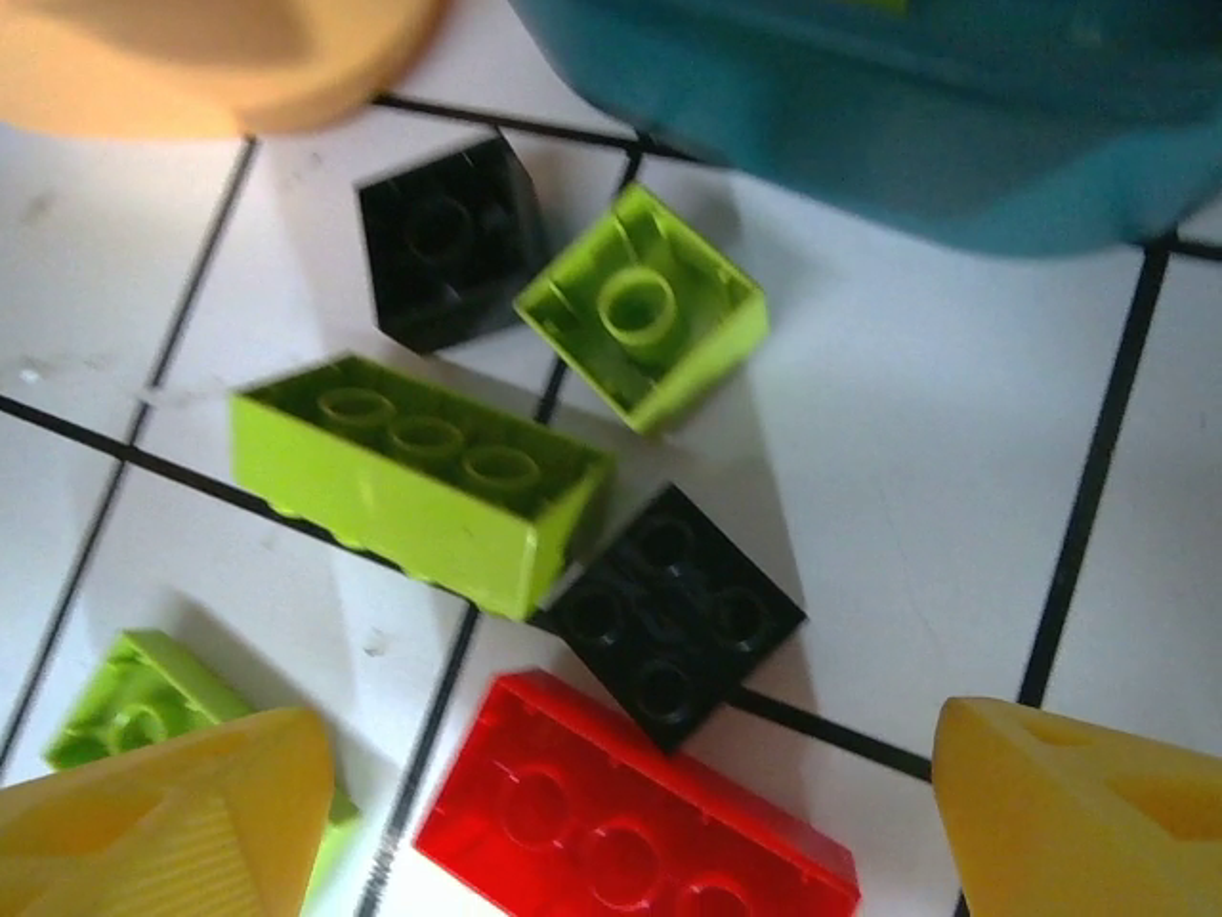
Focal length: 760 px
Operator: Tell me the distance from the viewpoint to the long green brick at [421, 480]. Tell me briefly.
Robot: Measured from the camera, the long green brick at [421, 480] is 122 millimetres away.
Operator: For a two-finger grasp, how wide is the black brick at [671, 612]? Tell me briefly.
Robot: The black brick at [671, 612] measures 30 millimetres across.
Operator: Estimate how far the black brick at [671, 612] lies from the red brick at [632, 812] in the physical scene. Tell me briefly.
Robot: Going straight from the red brick at [632, 812] to the black brick at [671, 612] covers 33 millimetres.
